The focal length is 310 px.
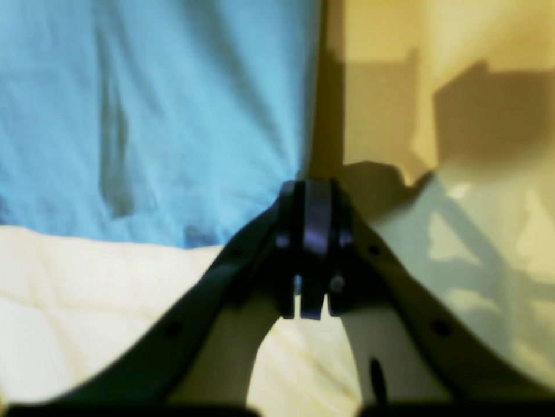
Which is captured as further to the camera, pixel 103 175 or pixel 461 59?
pixel 103 175

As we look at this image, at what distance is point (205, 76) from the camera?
14.9cm

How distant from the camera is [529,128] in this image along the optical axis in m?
0.108

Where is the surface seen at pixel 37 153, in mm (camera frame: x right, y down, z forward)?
(-151, -35, 214)

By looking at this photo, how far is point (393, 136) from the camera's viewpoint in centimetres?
12.8

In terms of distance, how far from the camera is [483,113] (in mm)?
112

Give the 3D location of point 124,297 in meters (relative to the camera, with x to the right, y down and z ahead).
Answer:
(-0.109, 0.064, 0.237)

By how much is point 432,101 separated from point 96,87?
0.550 feet

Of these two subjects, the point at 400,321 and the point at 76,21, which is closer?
the point at 400,321

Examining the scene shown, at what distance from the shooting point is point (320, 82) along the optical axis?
0.430 ft

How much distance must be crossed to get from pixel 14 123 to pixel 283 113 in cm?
18.1

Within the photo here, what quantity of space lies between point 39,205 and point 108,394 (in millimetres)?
228

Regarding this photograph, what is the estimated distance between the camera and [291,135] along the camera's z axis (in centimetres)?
14.3

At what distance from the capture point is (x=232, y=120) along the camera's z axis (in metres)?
0.153

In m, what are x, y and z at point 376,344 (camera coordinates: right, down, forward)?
(0.025, 0.034, 0.076)

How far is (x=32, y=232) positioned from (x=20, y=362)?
0.516ft

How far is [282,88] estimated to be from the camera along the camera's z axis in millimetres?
137

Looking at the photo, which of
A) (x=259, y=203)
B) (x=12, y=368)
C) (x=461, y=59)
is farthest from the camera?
(x=12, y=368)

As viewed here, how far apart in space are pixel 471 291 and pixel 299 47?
135 millimetres

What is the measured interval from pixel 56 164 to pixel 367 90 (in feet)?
0.642

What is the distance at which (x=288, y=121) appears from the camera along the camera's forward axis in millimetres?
141

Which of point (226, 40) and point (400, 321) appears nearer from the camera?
point (400, 321)

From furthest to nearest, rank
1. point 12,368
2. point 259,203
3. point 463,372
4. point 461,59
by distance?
point 12,368
point 259,203
point 461,59
point 463,372
